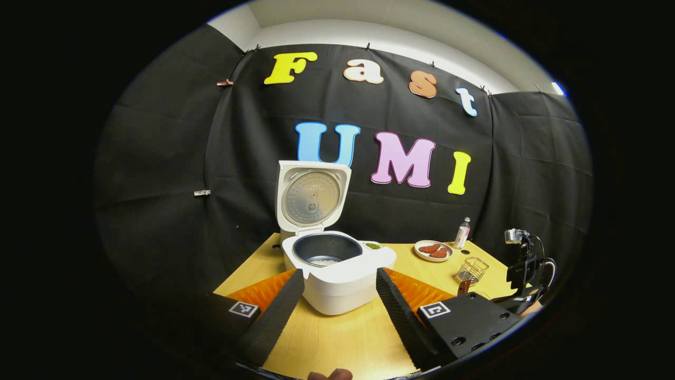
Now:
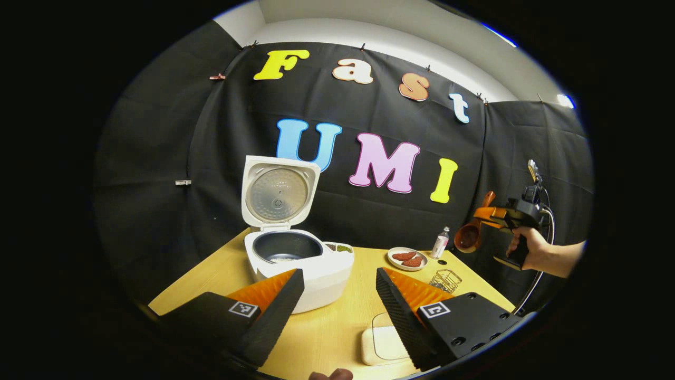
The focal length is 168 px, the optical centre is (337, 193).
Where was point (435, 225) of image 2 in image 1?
[455, 216]
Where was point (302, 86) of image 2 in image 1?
[316, 88]
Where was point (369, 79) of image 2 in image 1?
[380, 79]
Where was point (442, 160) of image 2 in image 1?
[456, 153]
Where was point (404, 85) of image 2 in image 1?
[413, 83]
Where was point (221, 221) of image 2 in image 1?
[246, 229]
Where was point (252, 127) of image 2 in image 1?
[269, 132]
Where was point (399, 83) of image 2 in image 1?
[409, 81]
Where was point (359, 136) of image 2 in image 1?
[378, 135]
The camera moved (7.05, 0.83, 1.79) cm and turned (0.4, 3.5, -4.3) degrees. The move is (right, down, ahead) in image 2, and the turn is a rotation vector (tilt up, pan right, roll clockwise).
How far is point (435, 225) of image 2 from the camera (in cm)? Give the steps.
Match in image 1: (455, 216)
Lens distortion: too large to triangulate
Depth ~ 91.3 cm
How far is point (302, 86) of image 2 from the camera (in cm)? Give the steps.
Match in image 1: (316, 88)
Lens distortion: too large to triangulate
Depth ~ 72.2 cm
